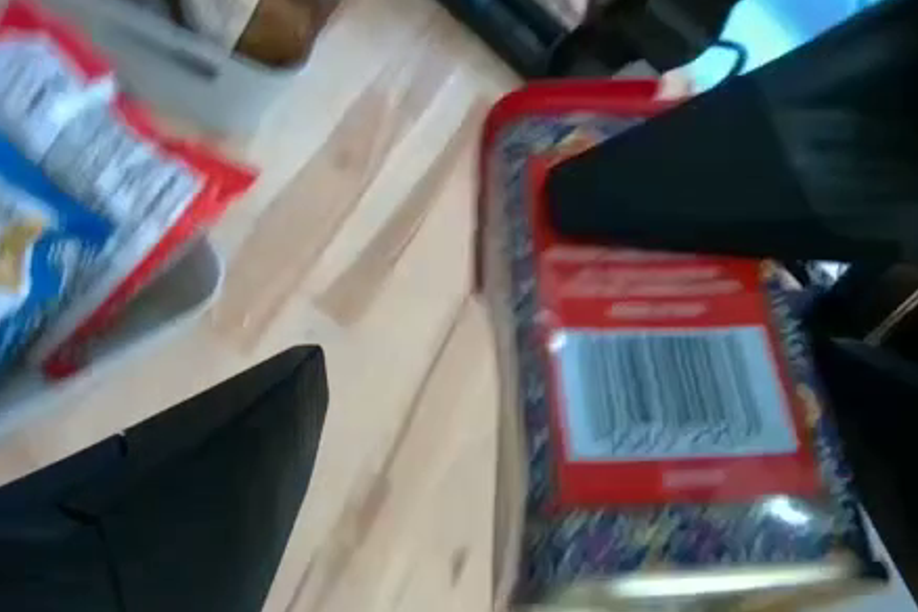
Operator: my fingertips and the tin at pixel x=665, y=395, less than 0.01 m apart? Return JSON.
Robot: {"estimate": false}
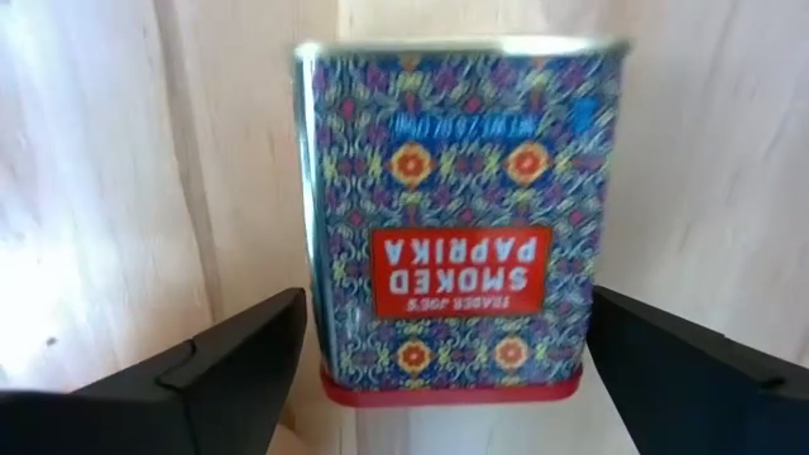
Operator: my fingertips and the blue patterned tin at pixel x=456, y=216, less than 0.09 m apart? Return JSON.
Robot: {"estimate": true}
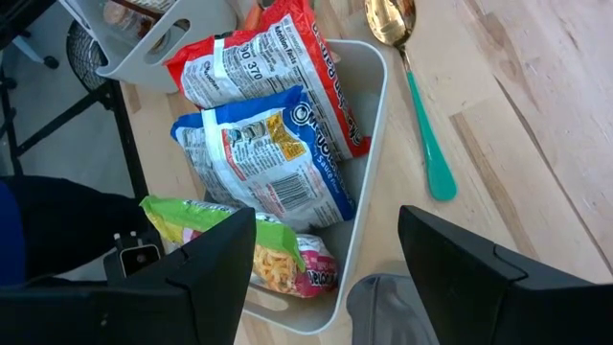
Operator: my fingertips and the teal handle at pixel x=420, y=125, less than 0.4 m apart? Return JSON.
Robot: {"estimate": true}
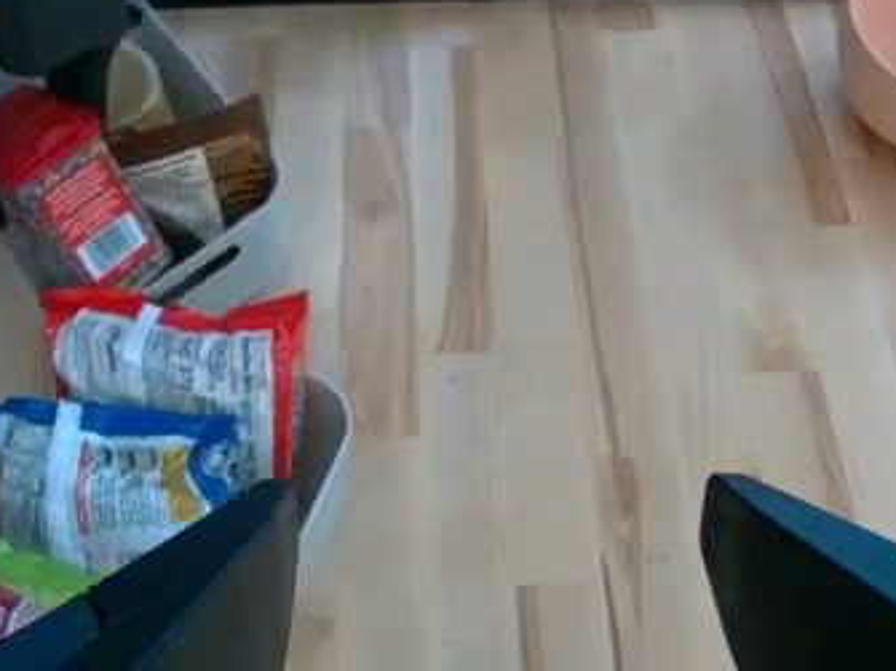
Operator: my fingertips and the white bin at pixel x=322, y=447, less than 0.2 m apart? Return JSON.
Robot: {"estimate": false}
